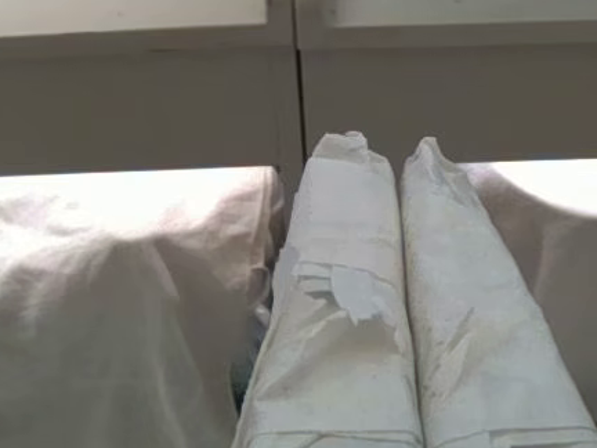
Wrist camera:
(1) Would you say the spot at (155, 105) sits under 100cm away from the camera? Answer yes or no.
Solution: Yes.
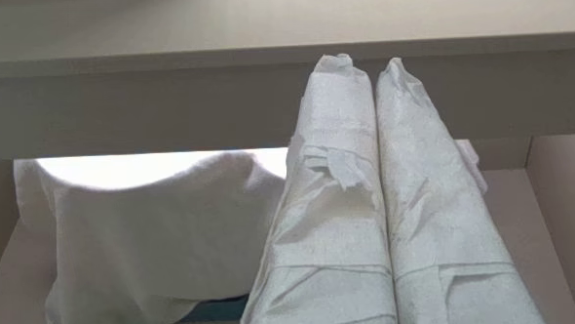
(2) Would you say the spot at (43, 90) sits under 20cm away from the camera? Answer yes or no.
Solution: No.
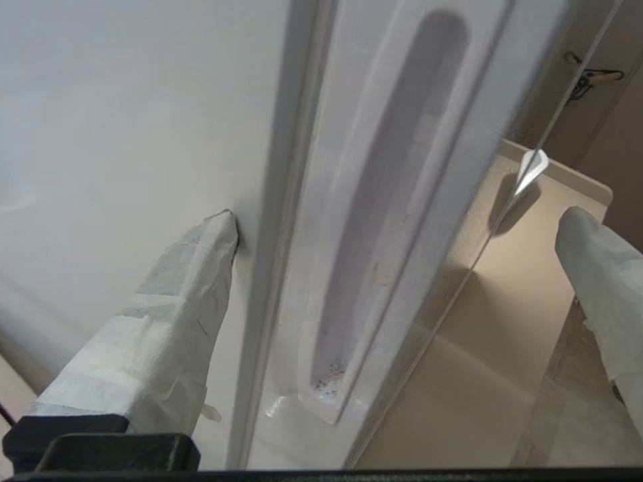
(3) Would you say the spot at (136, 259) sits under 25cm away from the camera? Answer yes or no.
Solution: Yes.
